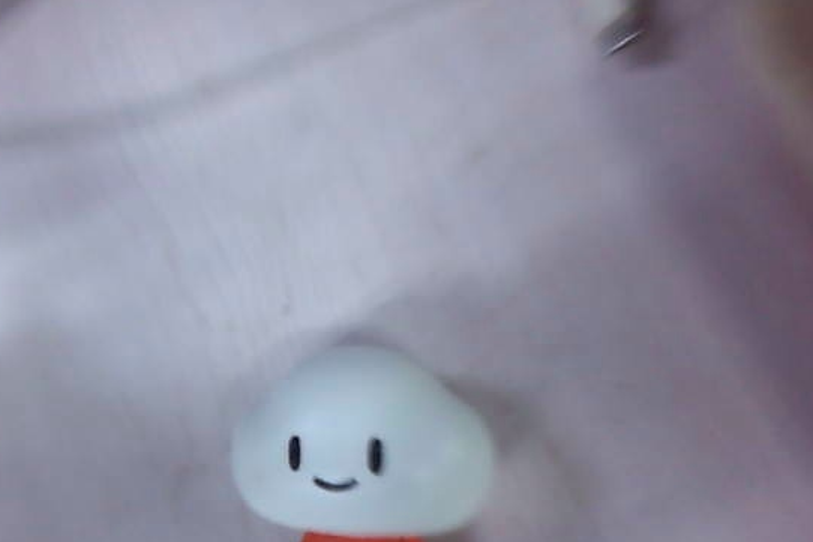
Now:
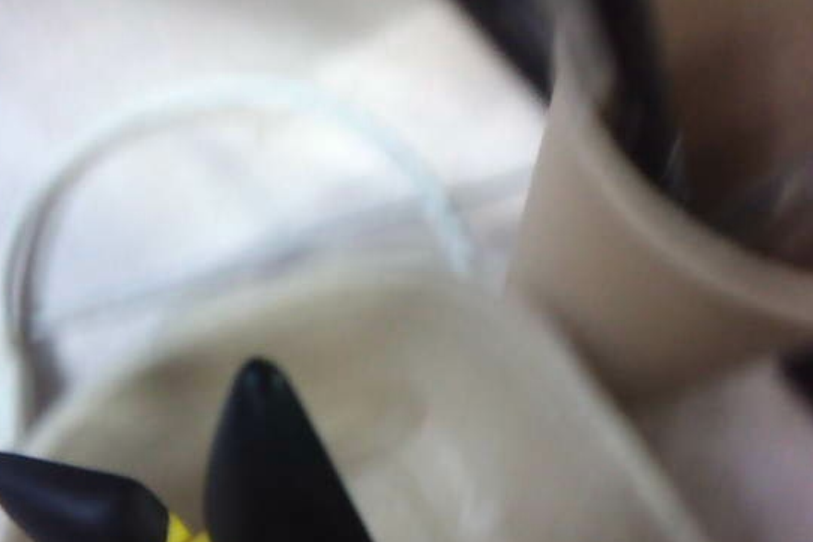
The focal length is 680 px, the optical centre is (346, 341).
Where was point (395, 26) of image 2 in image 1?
out of view
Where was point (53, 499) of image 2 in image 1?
moved
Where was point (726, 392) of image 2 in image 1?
out of view
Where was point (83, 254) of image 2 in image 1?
out of view
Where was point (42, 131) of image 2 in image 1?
out of view
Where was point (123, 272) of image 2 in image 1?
out of view
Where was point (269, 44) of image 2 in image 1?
out of view
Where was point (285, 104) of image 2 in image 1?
out of view
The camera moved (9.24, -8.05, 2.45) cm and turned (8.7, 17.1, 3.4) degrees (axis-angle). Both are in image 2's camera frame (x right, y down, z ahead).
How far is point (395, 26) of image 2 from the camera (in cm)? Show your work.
In image 1: out of view, so can't triangulate
Estimated depth ≈ 21.9 cm
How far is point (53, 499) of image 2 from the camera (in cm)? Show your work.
In image 1: it moved, so can't triangulate
Estimated depth ≈ 9.1 cm
